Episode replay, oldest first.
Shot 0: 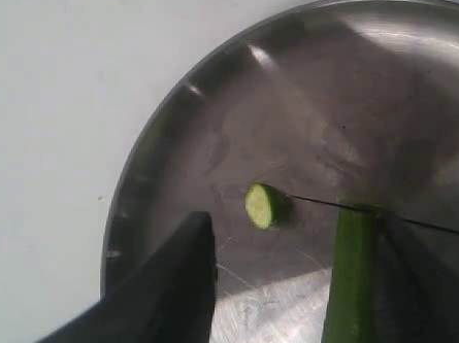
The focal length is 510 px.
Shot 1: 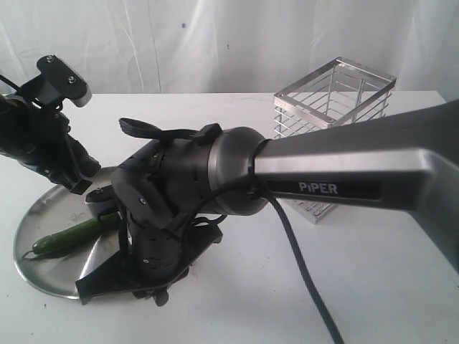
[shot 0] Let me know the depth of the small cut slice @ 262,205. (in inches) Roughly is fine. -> Approximately 10 in.
